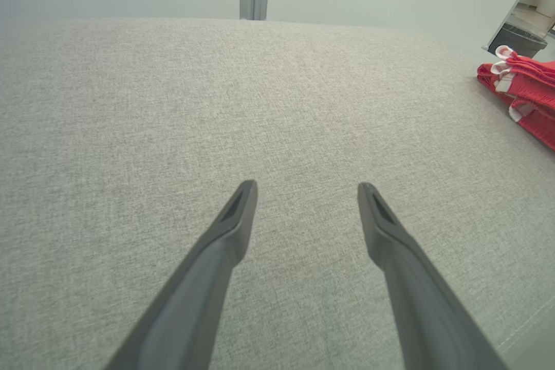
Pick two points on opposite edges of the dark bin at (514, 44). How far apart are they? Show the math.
Real size ≈ 19.1 cm
Endpoints: (495, 36), (536, 53)
Apparent size = √((536 − 495)² + (53 − 36)²) = 44 px
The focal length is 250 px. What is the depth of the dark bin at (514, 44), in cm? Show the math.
Depth = focal length × real size ÷ apparent size = 250 × 19.1 ÷ 44 = 108.5 cm
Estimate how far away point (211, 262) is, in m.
0.069
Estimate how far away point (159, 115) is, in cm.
18.8
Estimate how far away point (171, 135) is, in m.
0.179
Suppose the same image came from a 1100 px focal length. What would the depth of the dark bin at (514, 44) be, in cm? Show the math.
Depth = focal length × real size ÷ apparent size = 1100 × 19.1 ÷ 44 = 477.5 cm
